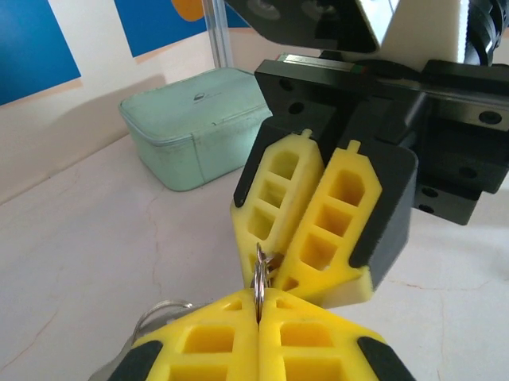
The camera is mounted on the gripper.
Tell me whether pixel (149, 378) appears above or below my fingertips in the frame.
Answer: below
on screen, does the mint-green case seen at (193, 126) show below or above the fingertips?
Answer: above
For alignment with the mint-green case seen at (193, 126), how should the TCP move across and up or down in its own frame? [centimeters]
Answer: left by 9.1 centimeters; down by 3.8 centimeters
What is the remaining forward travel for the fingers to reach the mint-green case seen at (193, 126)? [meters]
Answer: roughly 0.368 meters
